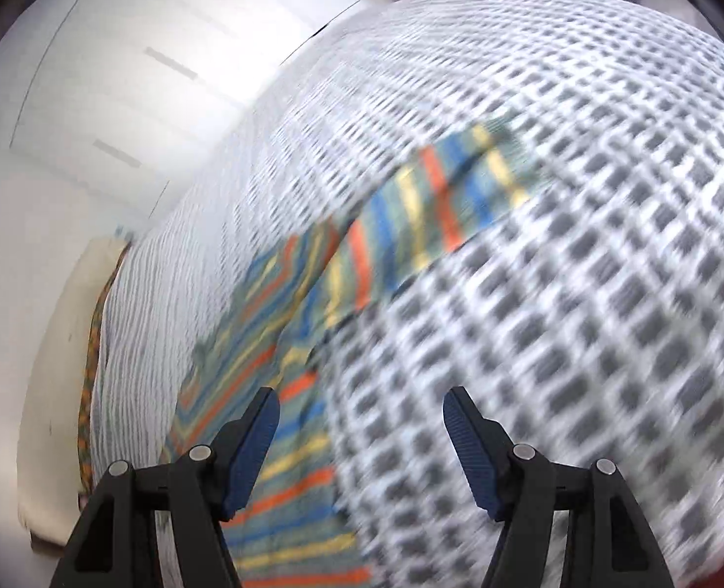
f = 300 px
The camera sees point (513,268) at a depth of 20 cm.
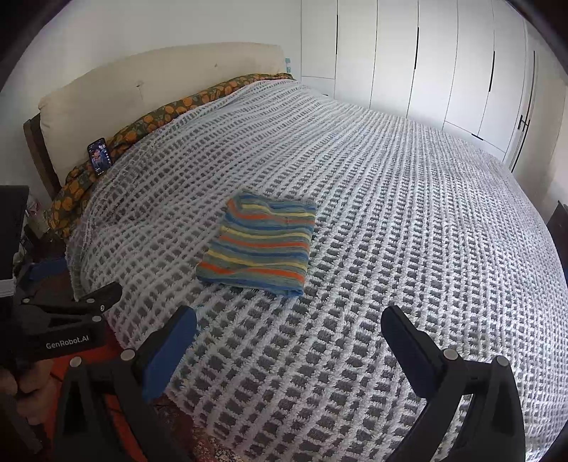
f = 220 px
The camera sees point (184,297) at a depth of 36 cm.
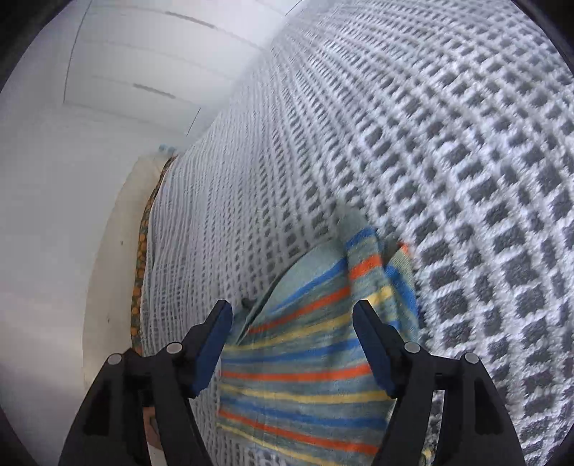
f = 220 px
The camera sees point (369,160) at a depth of 22 cm.
